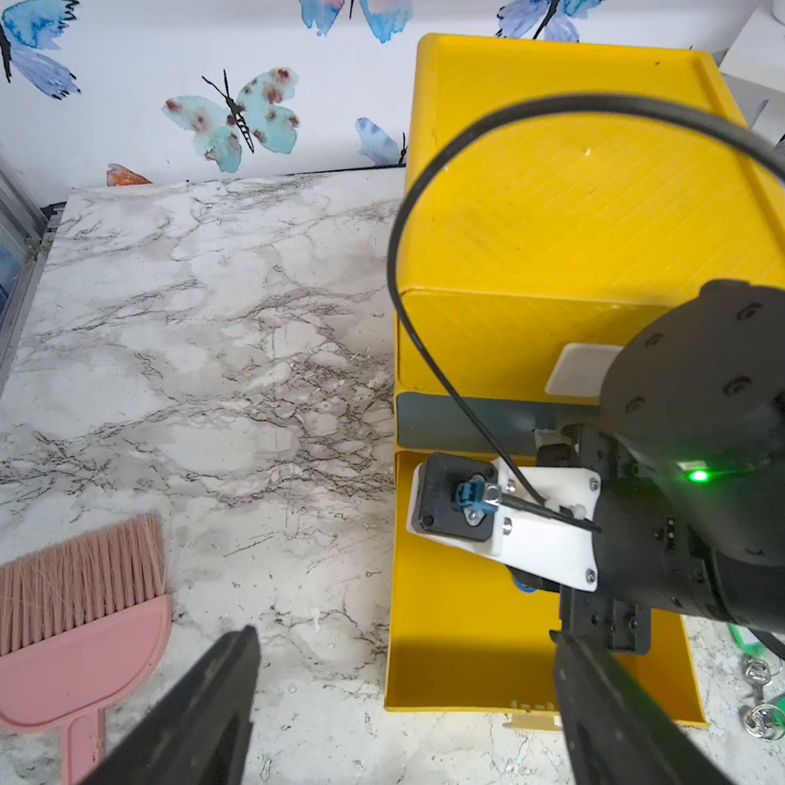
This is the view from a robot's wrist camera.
the pink brush at (74, 631) left-right relation to gripper	left
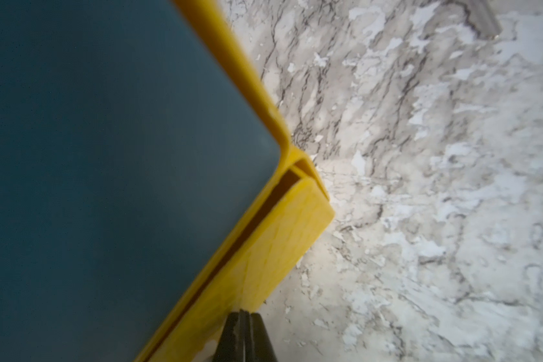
the yellow drawer at (280, 242) left-right relation to gripper	right
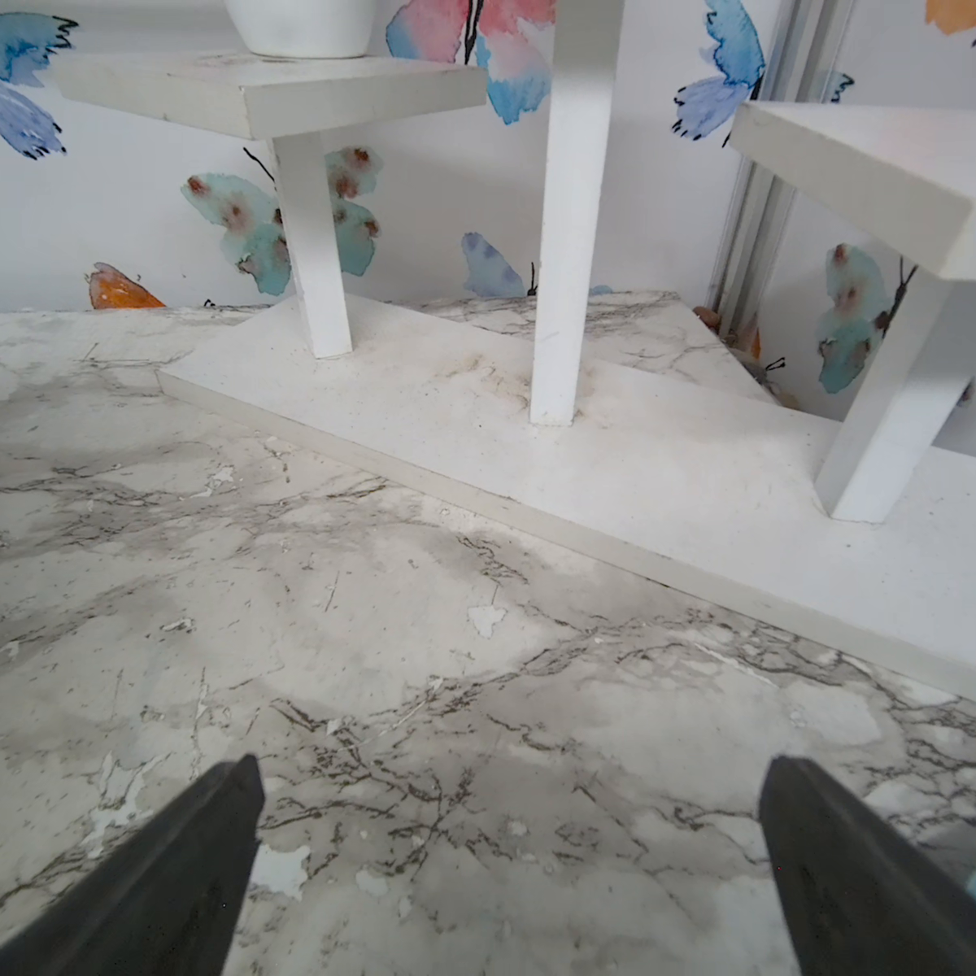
the white stepped stand at (643, 474) left-right relation to gripper	right
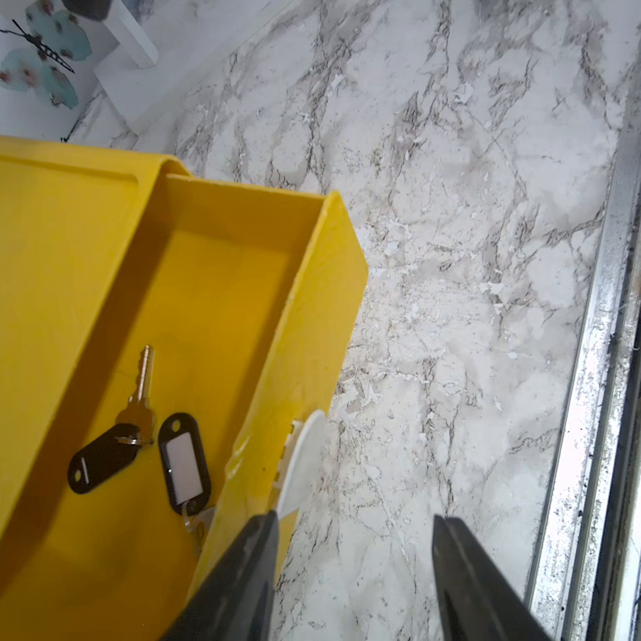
the metal rail at (622, 333) left-right relation to gripper	right
